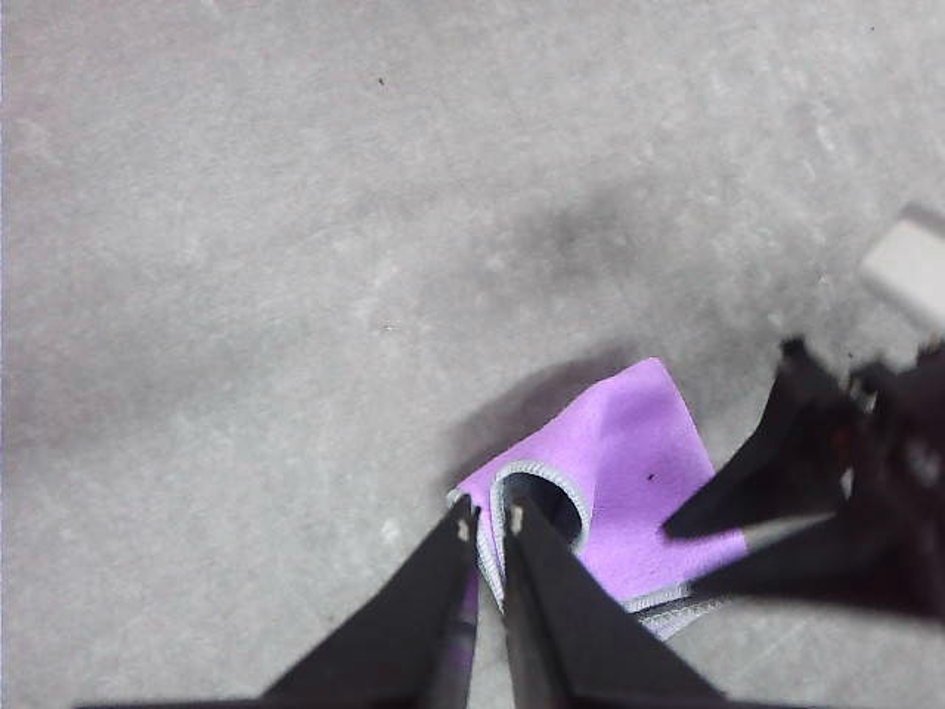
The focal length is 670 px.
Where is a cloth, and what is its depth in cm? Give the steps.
Position in the image: (612, 466)
Endpoints: (551, 421), (641, 609)
Size in the image = √((641 − 551)² + (609 − 421)²) = 208 px
Physical size ≈ 10.0 cm
Distance from the camera = focal length × physical size ÷ size in the image = 670 × 10.0 ÷ 208 = 32.2 cm
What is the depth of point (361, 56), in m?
0.354
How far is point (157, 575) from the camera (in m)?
0.278
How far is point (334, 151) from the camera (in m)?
0.339
